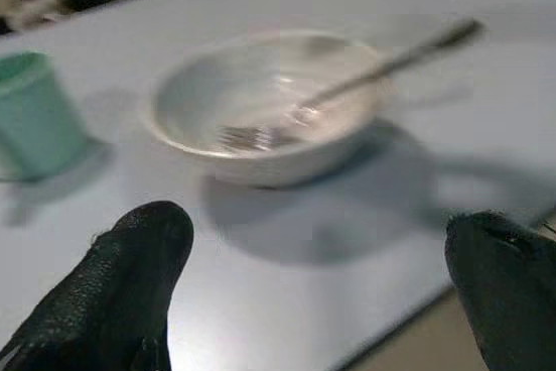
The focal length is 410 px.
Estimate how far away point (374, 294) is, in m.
0.212
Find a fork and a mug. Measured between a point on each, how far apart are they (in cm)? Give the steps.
Fork: pixel (265, 136), depth ≈ 30.0 cm
Mug: pixel (21, 133), depth ≈ 29.4 cm
Offset in the image plane ≈ 17.5 cm
Depth offset = 30.0 - 29.4 = 0.6 cm
Distance = √(offset in the image plane² + depth offset²) = √(17.5² + 0.6²) = 17.5 cm
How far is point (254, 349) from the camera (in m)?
0.200
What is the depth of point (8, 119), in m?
0.284
